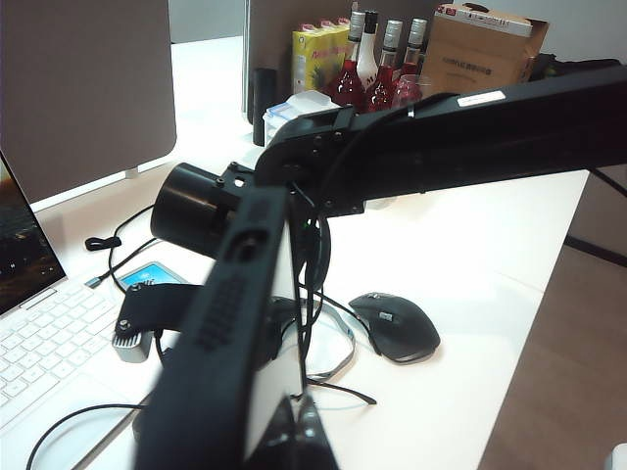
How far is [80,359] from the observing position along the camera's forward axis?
1.565 ft

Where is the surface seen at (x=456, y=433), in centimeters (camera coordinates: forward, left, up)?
(47.0, -14.1, -20.8)

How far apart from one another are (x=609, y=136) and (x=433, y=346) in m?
0.350

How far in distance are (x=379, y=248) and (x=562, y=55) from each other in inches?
67.68

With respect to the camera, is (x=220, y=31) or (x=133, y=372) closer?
(x=133, y=372)

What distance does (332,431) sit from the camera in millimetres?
454

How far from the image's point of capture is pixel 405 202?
87.0 centimetres

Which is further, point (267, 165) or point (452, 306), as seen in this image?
point (452, 306)

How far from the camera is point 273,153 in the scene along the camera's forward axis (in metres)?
0.279

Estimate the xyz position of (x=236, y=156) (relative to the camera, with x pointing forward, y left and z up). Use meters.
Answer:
(0.947, 0.182, 0.171)

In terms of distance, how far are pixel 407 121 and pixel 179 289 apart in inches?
9.29

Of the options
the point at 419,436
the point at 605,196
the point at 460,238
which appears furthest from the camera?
the point at 605,196

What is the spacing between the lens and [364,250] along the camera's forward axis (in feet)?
2.363

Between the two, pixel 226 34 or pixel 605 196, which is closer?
pixel 605 196

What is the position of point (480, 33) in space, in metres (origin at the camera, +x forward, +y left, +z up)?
(1.097, -0.389, 0.497)

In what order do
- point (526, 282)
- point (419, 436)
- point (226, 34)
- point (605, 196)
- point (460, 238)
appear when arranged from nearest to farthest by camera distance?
point (419, 436), point (526, 282), point (460, 238), point (605, 196), point (226, 34)

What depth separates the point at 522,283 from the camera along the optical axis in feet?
2.296

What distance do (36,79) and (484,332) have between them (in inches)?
27.22

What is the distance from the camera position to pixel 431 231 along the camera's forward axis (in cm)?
79.5

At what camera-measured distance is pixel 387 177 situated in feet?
0.903

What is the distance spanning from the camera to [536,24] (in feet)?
3.665

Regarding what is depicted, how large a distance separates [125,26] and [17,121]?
0.211m

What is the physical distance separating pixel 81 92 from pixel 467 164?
0.614m
